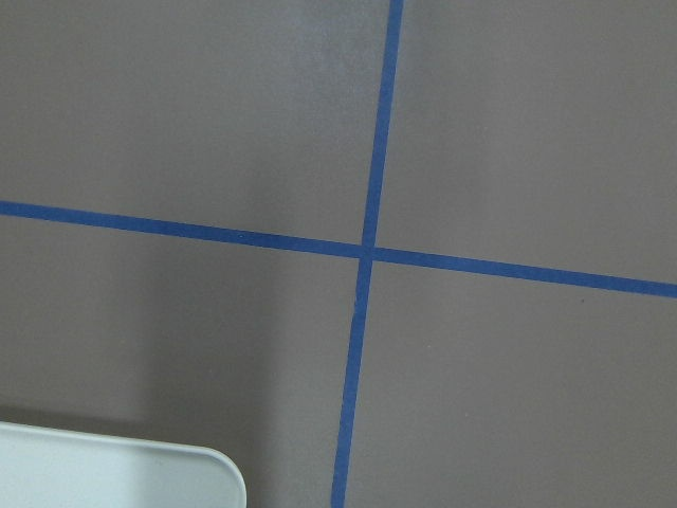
Given 700 millimeters, is pixel (330, 138) nearer the camera than that? Write 1 for yes and 0 for no.
1
How far does pixel (422, 367) sit from pixel (477, 144)?
~173 millimeters
Estimate, in the real 3D scene, the distance from pixel (391, 344) to pixel (352, 262).
~67 millimeters
What's the camera depth reading for pixel (352, 262)?
~363 millimeters
